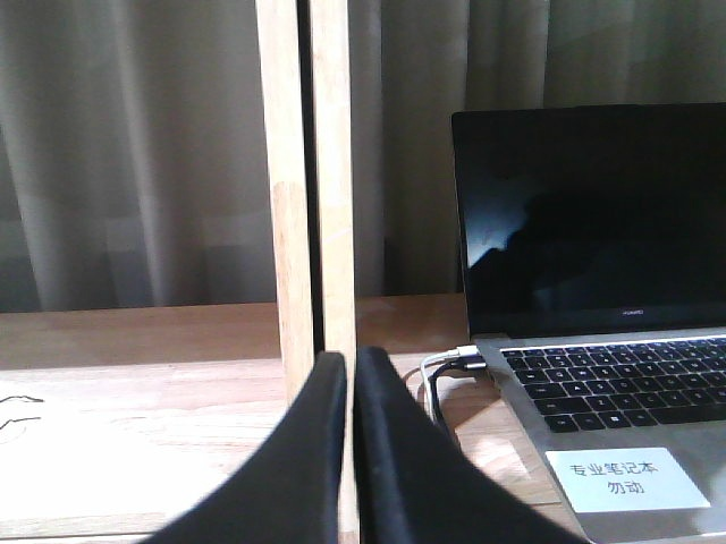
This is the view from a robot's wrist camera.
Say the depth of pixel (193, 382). 46.8 centimetres
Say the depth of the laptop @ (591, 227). 51.7 centimetres
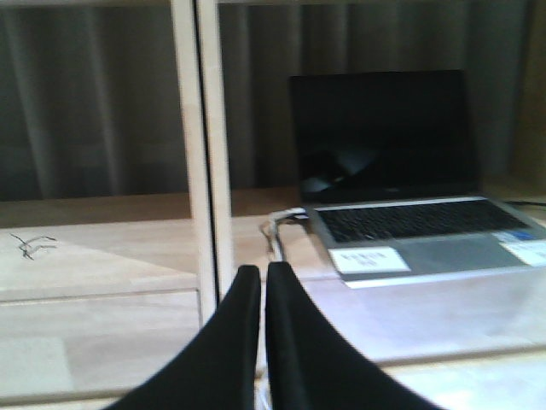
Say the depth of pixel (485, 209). 63.0 centimetres
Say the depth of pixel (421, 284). 50.6 centimetres
